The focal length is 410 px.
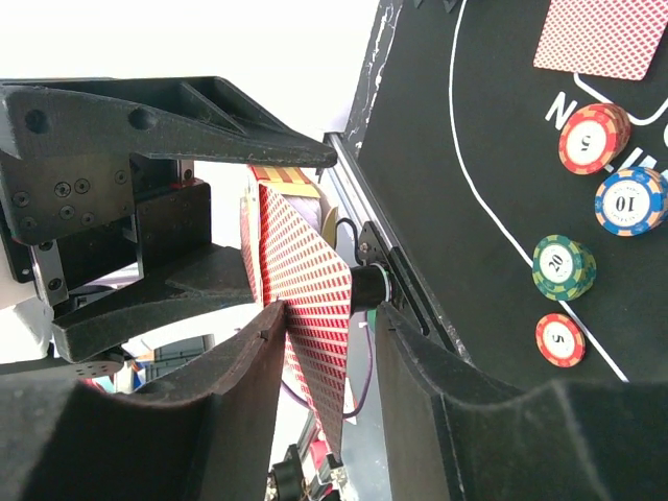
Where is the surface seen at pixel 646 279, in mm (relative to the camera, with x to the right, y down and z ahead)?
(195, 15, 252)

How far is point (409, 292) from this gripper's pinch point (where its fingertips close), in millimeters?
383

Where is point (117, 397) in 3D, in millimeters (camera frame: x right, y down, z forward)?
(-21, 14, 40)

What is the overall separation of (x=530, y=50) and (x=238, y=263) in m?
0.279

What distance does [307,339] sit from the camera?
0.444ft

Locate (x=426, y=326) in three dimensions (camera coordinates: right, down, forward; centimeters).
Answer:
(11.0, 8.6, 49.1)

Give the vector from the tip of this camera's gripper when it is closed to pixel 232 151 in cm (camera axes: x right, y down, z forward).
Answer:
(-4.0, -6.2, 1.7)

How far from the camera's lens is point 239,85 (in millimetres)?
612

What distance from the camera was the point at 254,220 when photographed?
0.171 m

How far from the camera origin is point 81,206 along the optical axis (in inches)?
6.73

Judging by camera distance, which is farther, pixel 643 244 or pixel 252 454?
pixel 643 244

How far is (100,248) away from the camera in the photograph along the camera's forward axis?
19.5 centimetres

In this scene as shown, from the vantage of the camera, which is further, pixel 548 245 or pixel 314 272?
pixel 548 245

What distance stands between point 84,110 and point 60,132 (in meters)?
0.011

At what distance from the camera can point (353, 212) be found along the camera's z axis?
2.179 ft

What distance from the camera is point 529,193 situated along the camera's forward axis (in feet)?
1.085

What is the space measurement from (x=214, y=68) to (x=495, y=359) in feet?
1.731

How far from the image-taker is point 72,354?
0.178 meters

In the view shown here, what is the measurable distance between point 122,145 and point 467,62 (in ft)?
1.113

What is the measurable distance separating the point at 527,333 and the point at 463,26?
28.8cm

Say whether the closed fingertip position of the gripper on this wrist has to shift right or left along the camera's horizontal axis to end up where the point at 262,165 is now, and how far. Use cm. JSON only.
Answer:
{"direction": "left", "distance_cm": 2.9}

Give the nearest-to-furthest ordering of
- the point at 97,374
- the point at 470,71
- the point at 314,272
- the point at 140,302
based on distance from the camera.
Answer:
the point at 314,272 → the point at 140,302 → the point at 470,71 → the point at 97,374

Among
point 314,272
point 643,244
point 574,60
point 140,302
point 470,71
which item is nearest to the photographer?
point 314,272

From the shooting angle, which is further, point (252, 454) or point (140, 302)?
point (140, 302)

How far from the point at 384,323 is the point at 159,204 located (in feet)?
0.460

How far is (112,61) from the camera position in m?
0.536

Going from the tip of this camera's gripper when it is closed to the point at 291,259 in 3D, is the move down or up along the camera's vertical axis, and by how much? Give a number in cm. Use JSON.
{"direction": "up", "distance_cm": 1.8}
